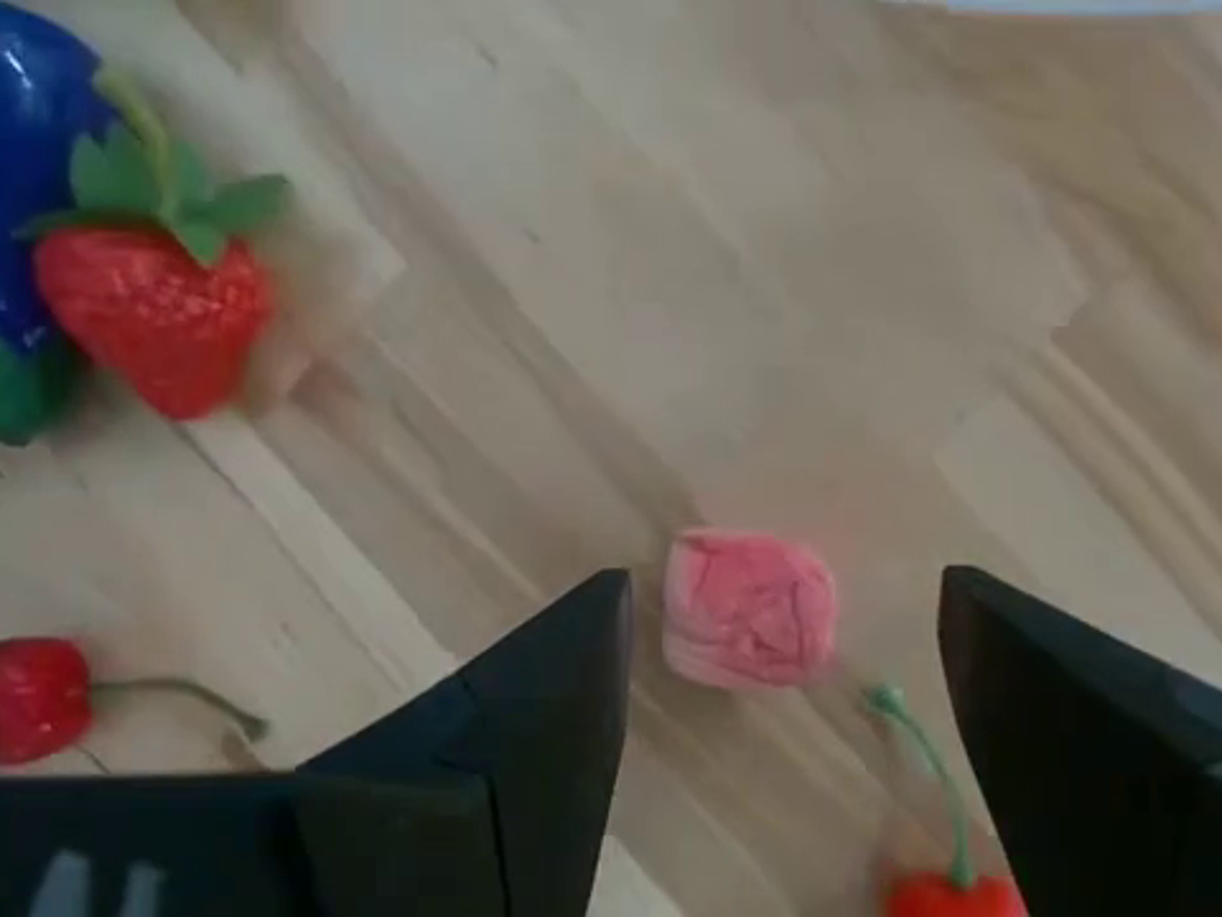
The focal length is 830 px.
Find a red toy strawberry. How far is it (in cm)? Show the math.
Position in the image: (151, 276)
Opposite edges: (88, 354), (205, 171)
Size in pixels = √((205 - 88)² + (354 - 171)²) = 217 px
True size ≈ 3.6 cm
Depth = focal length · true size / size in pixels = 830 · 3.6 / 217 = 13.8 cm
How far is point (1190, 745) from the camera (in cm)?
6.1
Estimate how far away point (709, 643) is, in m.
0.127
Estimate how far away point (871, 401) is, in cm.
14.1
